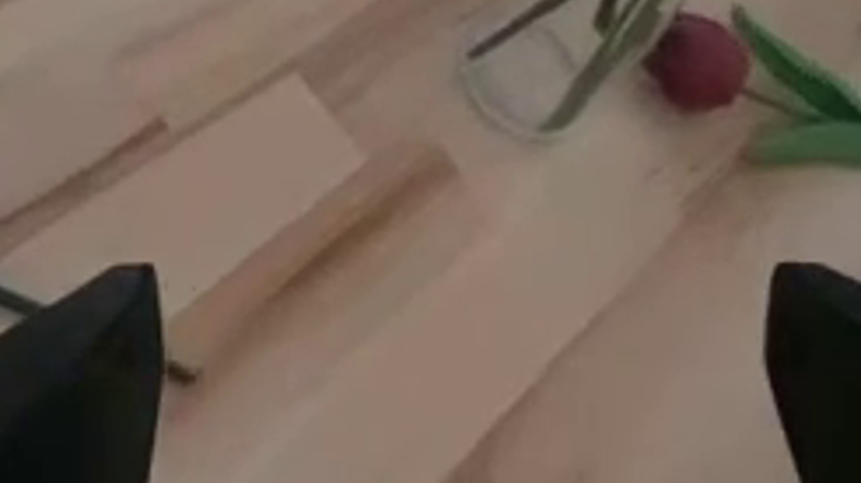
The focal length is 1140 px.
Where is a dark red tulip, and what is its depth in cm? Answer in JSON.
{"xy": [701, 61], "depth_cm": 45.1}
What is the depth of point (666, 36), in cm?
45.8
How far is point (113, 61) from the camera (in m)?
0.38
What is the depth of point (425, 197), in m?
0.40
